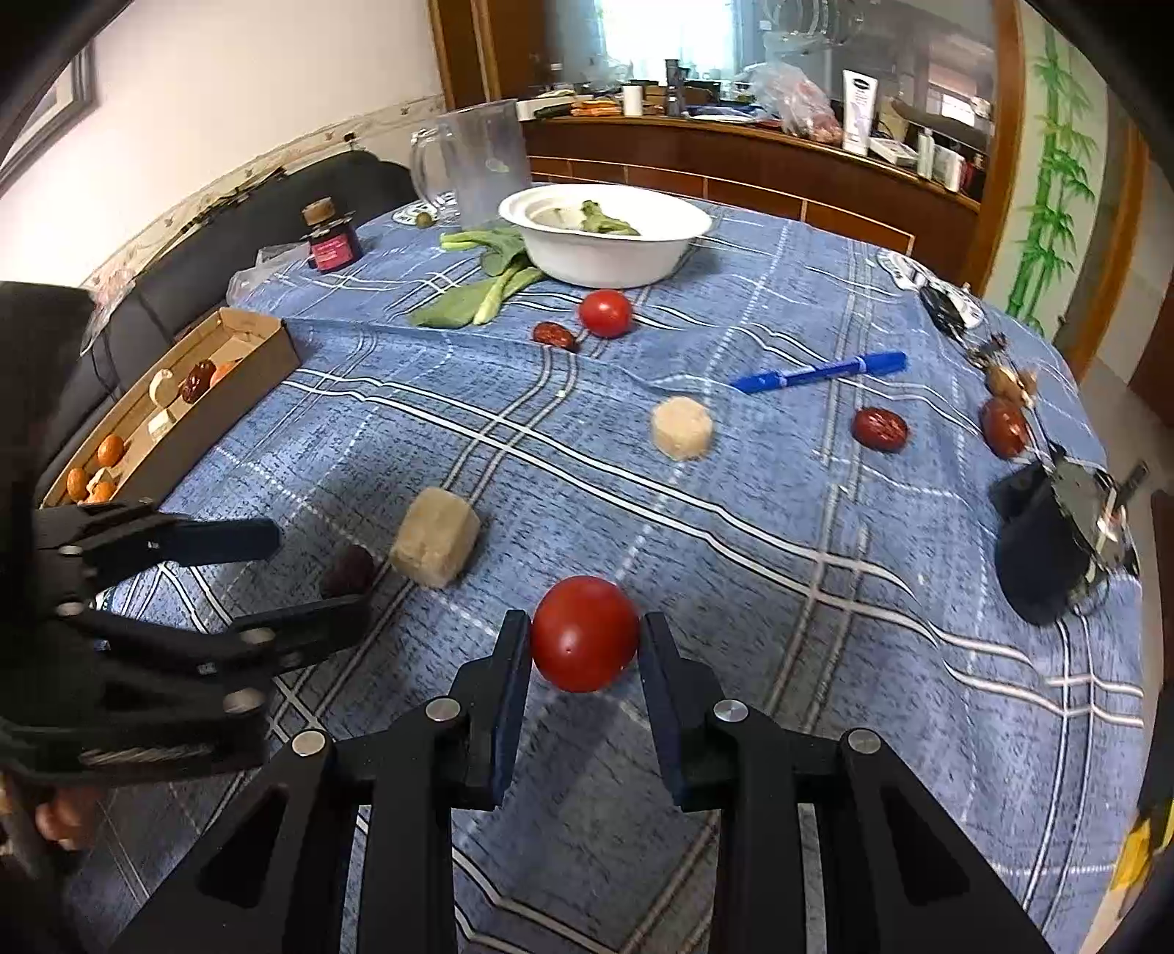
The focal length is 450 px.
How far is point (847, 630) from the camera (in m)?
0.136
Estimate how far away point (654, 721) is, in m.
0.088
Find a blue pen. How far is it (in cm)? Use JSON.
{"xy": [822, 373], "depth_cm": 21.8}
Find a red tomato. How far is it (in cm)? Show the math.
Position in the image: (584, 646)
Endpoints: (585, 576), (585, 693)
Apparent size = 693 − 576 = 117 px
Actual size ≈ 3.1 cm
Depth = focal length × actual size / apparent size = 450 × 3.1 / 117 = 11.9 cm
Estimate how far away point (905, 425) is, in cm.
17.7
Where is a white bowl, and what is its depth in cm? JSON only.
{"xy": [600, 264], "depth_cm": 26.1}
